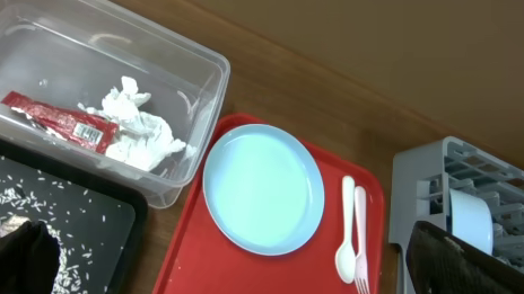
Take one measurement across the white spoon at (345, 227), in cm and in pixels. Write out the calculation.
Physical span ~ 15.5 cm
Opposite edges: (345, 176), (345, 283)
Span in the image = 283 - 176 = 107 px
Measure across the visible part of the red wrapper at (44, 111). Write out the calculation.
Physical span ~ 13.6 cm
Opposite edges: (6, 95), (111, 140)
Span in the image = sqrt((111 - 6)**2 + (140 - 95)**2) = 114 px
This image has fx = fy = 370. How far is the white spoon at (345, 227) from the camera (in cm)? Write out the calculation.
Distance = focal length * physical span / span in the image = 370 * 15.5 / 107 = 53.6 cm
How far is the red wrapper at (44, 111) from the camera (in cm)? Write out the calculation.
Distance = focal length * physical span / span in the image = 370 * 13.6 / 114 = 44.1 cm
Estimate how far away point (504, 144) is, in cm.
73.7
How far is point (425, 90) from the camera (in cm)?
66.9
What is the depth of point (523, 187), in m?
0.62
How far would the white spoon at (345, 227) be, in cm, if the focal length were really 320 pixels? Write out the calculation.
Distance = focal length * physical span / span in the image = 320 * 15.5 / 107 = 46.4 cm
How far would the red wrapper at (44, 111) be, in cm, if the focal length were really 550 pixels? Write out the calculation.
Distance = focal length * physical span / span in the image = 550 * 13.6 / 114 = 65.6 cm
